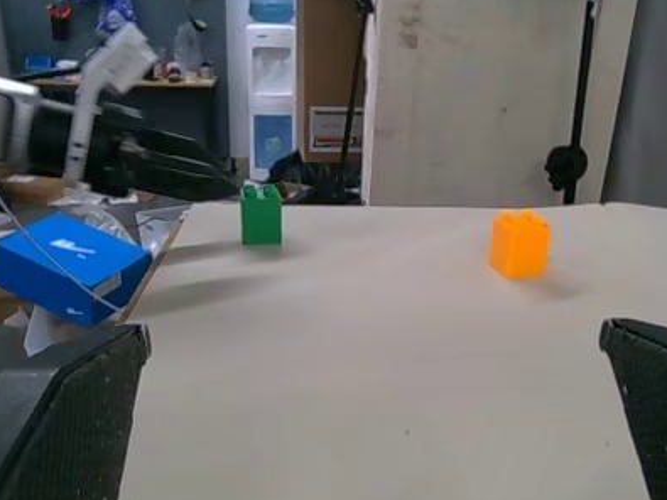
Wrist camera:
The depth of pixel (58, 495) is 0.069 m.
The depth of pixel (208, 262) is 0.511 m.
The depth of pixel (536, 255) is 0.483 m.
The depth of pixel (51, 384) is 0.074 m.
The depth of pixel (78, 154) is 0.445 m.
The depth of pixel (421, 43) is 1.219 m.
